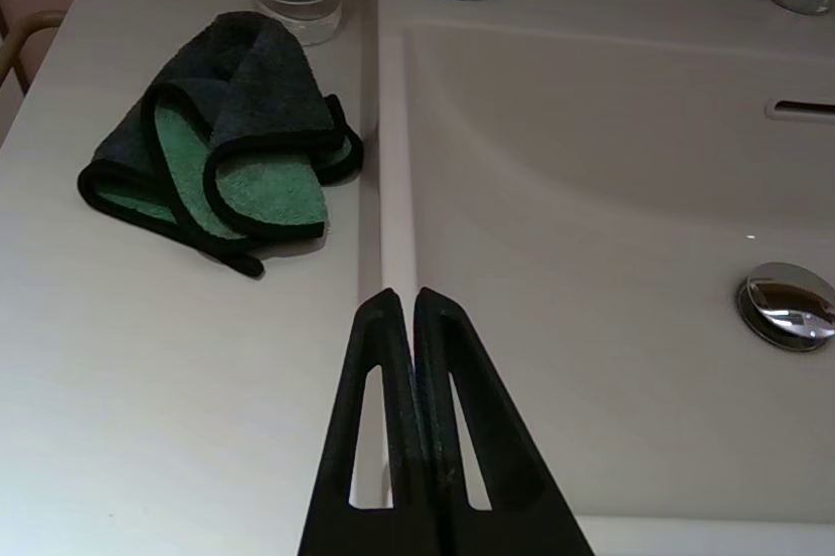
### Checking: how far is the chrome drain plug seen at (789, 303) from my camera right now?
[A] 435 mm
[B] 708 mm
A

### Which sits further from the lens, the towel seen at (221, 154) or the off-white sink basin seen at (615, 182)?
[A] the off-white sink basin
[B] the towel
A

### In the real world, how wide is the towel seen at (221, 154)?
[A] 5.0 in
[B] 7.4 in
A

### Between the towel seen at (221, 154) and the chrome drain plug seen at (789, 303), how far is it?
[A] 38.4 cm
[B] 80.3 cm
A

